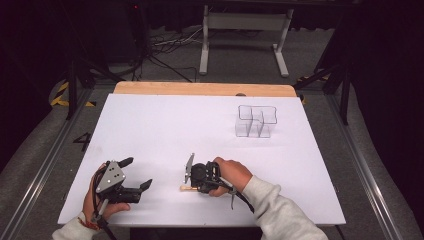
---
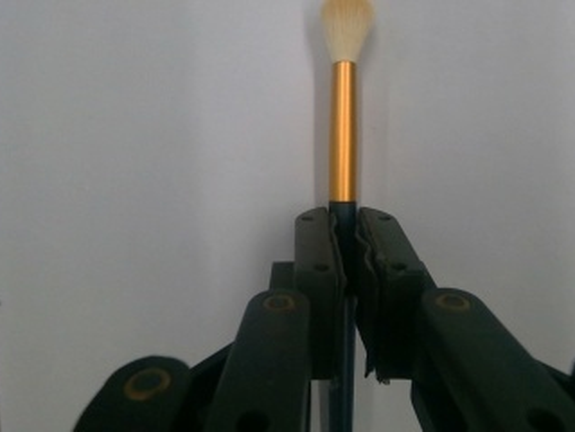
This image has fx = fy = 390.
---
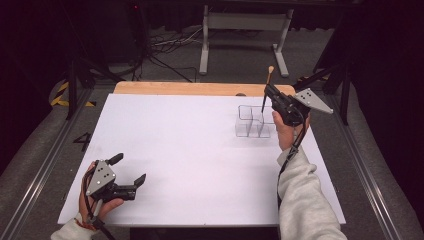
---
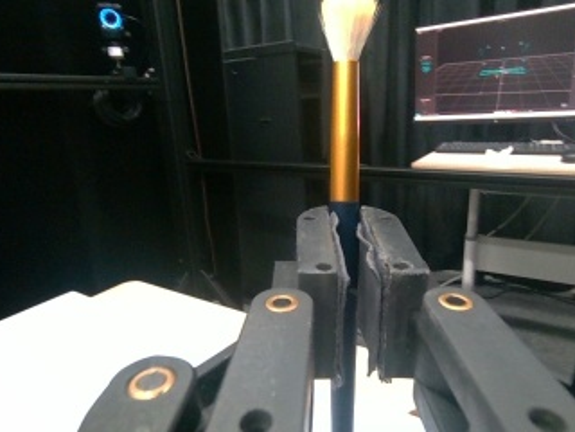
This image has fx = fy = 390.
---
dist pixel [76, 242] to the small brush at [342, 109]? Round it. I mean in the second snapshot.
9 cm
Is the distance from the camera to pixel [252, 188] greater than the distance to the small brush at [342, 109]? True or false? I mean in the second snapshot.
true
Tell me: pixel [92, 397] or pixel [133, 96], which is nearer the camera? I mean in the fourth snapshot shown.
pixel [92, 397]
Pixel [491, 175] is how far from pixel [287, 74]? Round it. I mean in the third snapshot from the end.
7 cm
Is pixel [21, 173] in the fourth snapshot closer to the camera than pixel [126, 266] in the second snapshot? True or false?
false
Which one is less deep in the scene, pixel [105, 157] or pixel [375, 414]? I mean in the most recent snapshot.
pixel [375, 414]
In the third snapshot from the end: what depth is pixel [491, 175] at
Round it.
11 cm
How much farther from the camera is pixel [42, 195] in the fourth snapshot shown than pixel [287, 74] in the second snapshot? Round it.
109 cm
